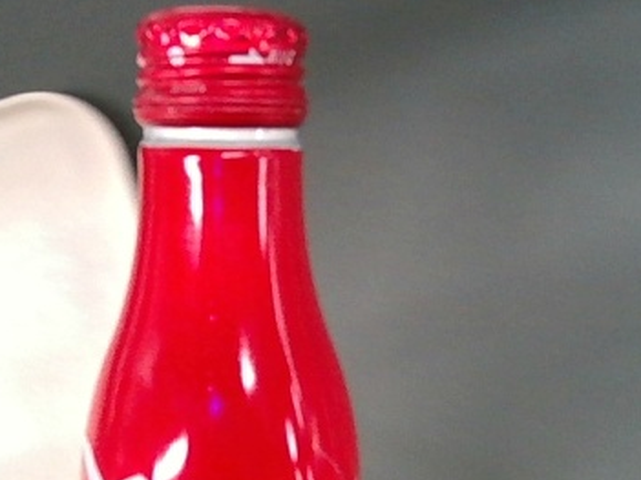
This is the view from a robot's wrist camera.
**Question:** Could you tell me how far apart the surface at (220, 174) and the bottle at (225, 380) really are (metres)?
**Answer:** 0.03 m

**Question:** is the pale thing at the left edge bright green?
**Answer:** no, it's whitish

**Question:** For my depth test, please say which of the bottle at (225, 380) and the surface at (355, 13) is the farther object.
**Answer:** the surface at (355, 13)

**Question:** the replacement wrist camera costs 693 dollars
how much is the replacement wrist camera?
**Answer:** 693 dollars

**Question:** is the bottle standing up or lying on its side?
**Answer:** looks upright

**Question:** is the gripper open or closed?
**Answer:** can't tell, no gripper is visible

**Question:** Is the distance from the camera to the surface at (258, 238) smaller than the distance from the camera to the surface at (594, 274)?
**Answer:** yep

